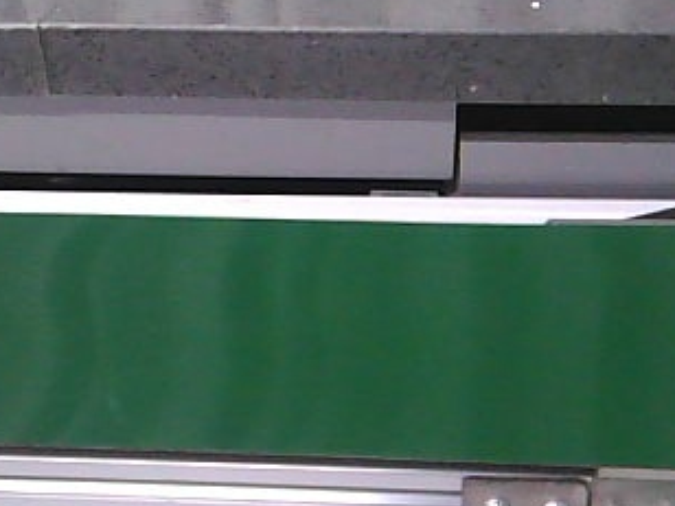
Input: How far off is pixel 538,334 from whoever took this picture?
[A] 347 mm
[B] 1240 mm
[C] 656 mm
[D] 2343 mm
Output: A
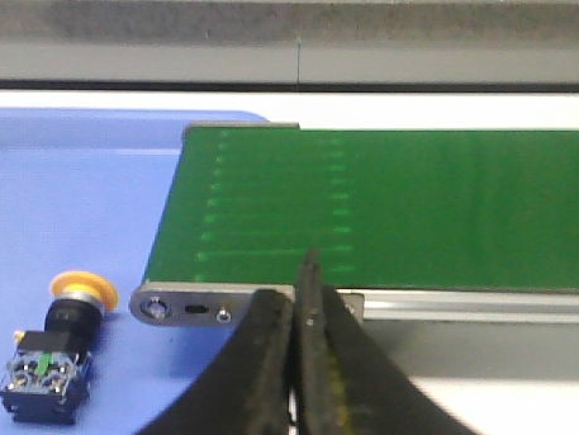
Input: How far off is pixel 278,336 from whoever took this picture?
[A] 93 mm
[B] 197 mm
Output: A
